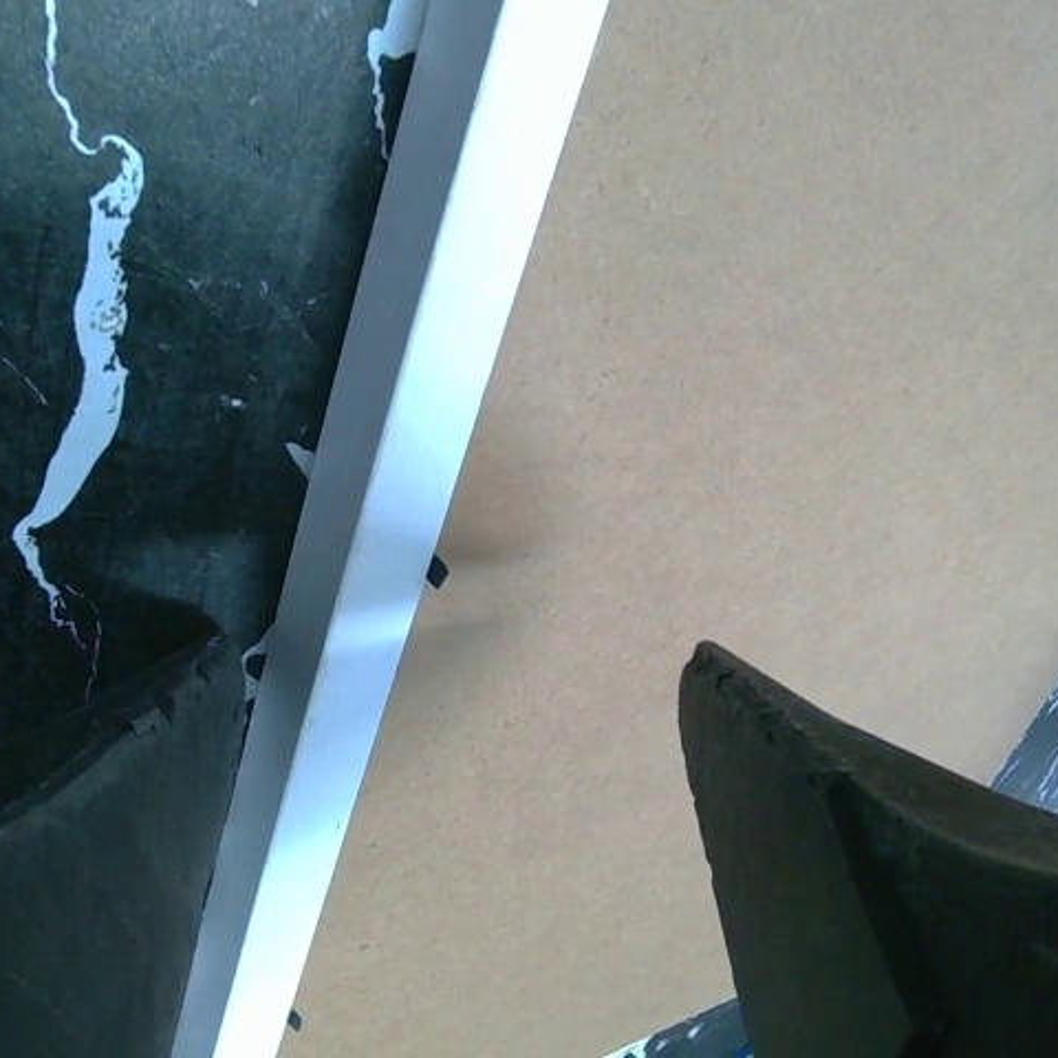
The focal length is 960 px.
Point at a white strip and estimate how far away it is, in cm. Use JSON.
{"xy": [505, 54], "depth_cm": 11.0}
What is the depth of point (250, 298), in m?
0.121
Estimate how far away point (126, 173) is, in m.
0.105
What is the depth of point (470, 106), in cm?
11.1
